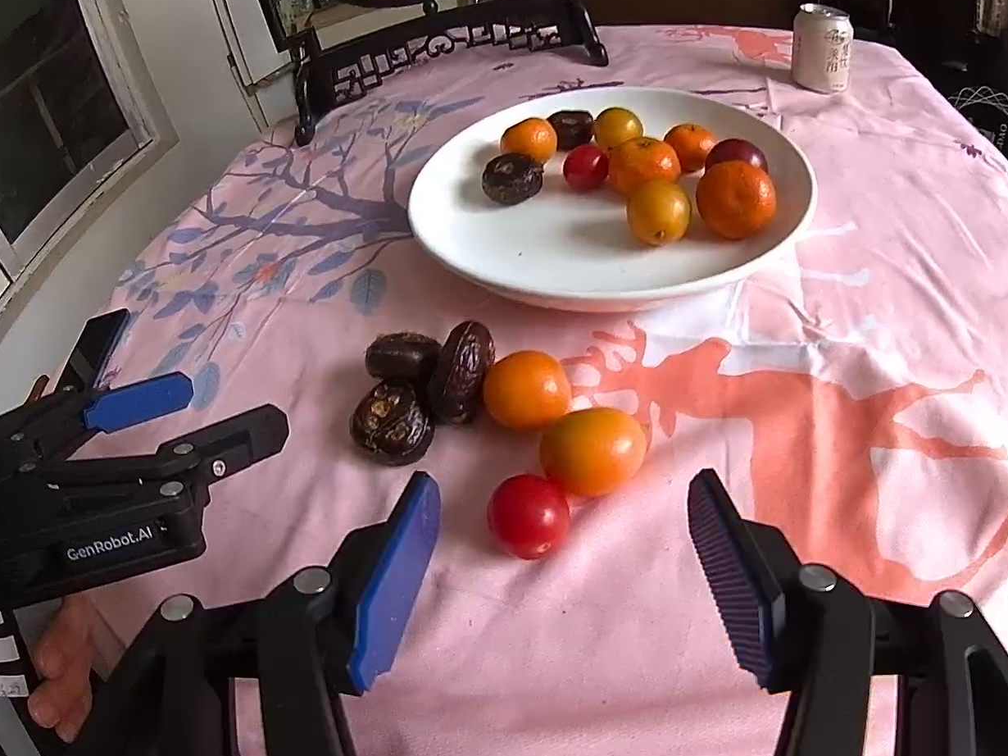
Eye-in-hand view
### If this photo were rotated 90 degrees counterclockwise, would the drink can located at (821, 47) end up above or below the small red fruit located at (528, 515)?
Above.

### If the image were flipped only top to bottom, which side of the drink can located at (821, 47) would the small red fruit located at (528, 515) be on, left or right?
Left.

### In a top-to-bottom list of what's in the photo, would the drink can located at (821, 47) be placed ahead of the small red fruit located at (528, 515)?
Yes.

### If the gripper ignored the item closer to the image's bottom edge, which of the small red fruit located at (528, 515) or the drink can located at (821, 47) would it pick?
The drink can.

